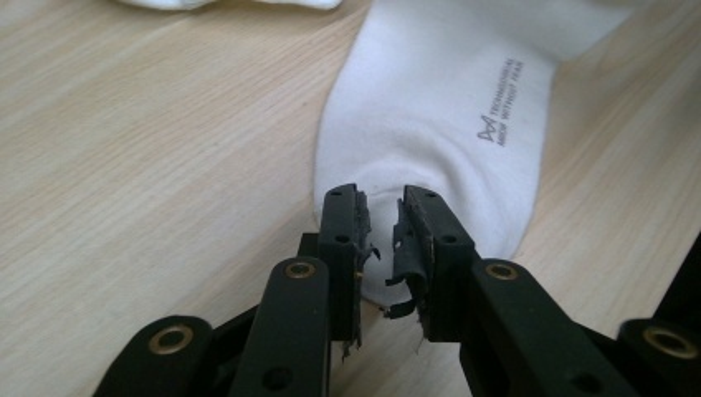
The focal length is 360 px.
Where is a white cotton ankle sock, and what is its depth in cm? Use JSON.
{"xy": [433, 118], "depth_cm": 11.9}
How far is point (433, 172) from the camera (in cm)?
10.8
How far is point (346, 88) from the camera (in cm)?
13.4
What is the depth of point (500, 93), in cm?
13.9
